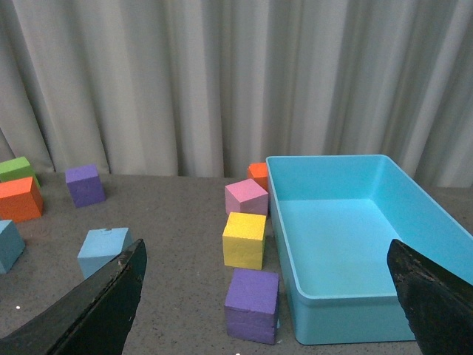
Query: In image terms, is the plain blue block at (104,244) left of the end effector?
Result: yes
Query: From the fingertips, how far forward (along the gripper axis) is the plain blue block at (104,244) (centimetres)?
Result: 24.0 cm
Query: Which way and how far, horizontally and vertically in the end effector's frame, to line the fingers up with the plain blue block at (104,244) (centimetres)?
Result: left: 19.8 cm, down: 21.8 cm
